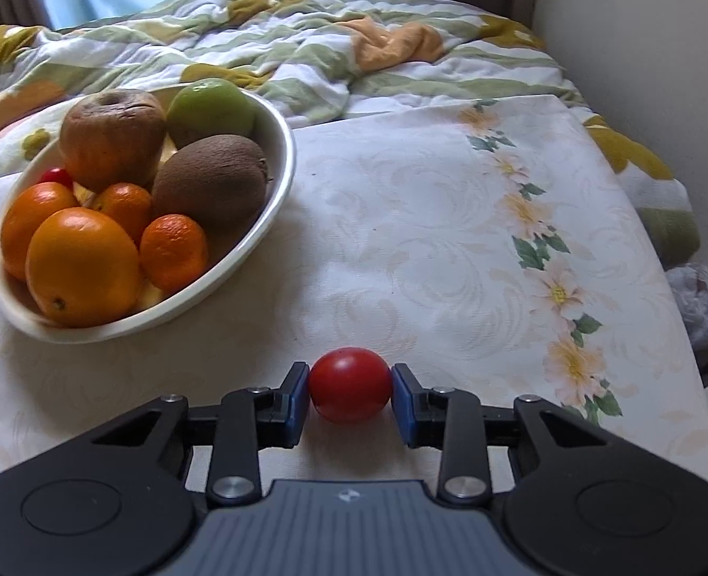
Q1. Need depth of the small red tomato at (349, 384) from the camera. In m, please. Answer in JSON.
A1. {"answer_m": 0.124}

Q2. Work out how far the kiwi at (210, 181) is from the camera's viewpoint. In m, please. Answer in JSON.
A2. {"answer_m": 0.172}

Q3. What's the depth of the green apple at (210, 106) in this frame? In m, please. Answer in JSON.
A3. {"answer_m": 0.193}

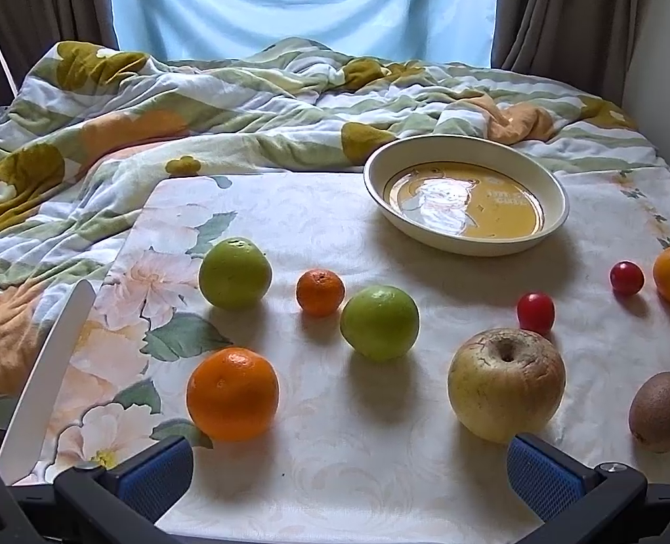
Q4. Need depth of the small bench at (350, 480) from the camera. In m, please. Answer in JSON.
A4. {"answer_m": 0.264}

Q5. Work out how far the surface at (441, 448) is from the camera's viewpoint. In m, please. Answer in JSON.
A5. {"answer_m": 0.278}

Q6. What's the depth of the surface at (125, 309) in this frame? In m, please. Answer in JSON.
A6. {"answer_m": 0.372}

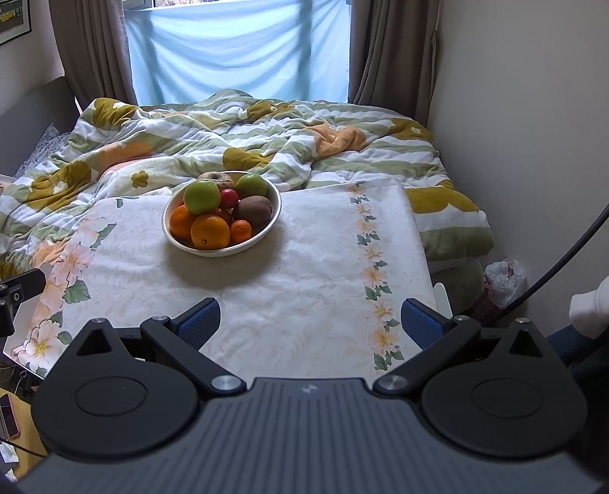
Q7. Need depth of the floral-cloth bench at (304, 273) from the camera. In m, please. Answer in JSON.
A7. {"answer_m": 0.388}

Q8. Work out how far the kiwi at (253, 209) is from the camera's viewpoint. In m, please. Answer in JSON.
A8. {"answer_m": 0.417}

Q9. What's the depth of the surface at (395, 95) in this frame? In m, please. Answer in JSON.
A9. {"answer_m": 1.339}

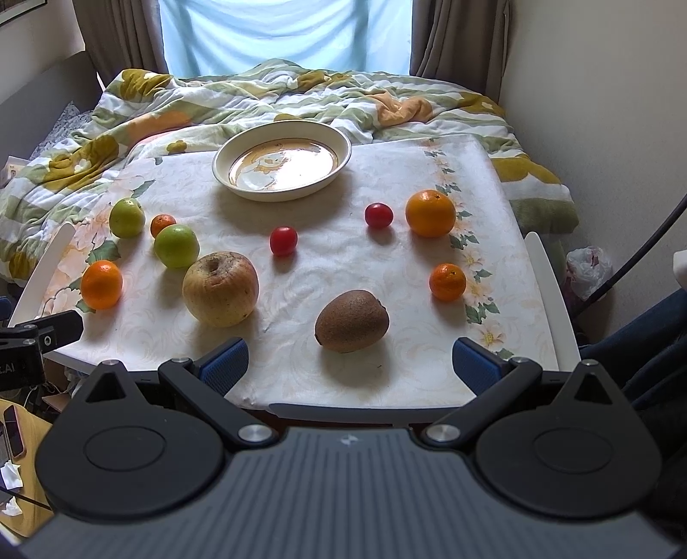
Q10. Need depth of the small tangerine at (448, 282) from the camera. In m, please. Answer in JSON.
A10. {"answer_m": 0.292}

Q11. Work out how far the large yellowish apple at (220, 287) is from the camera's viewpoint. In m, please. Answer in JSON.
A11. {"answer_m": 0.247}

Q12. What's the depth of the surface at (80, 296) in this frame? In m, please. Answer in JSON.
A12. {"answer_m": 0.300}

